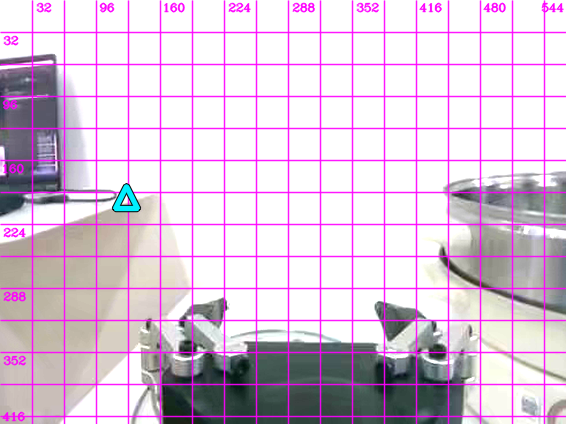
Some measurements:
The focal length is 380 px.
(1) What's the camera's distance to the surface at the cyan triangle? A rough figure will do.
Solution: ~63 centimeters
